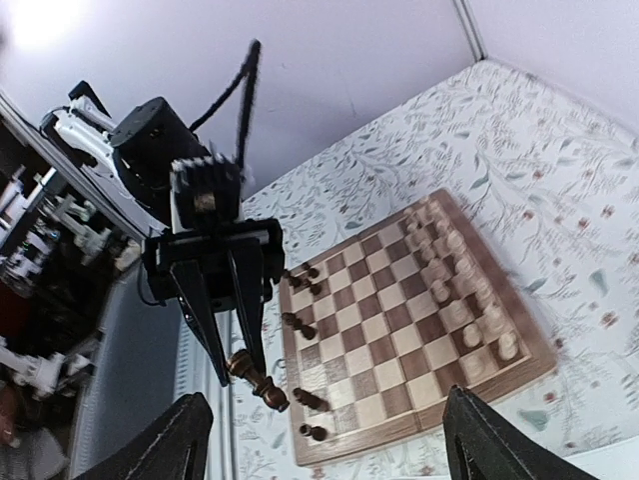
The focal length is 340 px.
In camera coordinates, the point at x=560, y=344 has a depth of 26.9 centimeters.
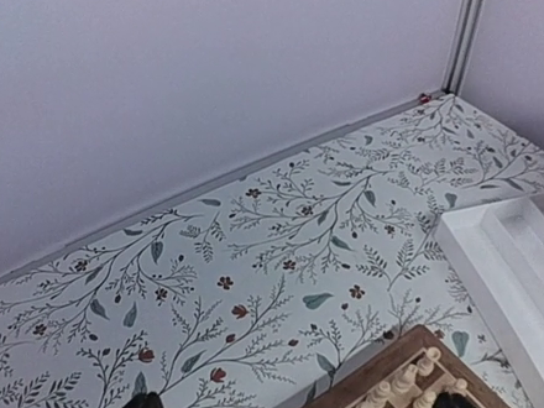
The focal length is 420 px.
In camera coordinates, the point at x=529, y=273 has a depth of 42.6 centimeters.
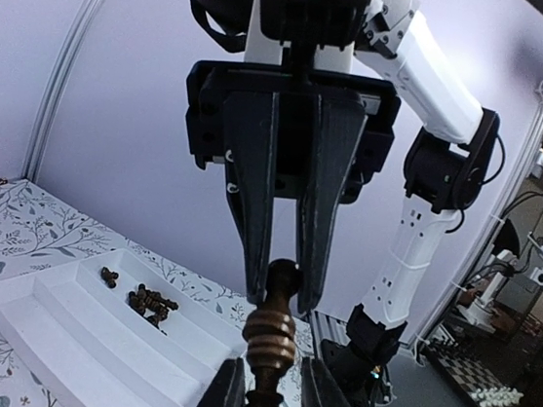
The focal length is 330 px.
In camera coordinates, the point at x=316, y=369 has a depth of 8.2 centimeters.
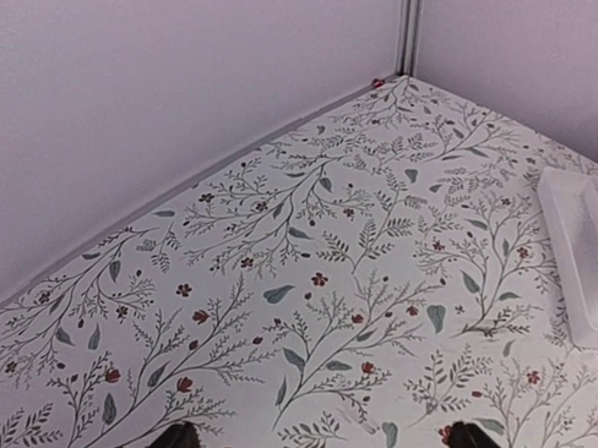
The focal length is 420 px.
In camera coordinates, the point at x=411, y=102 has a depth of 70.1 centimeters.
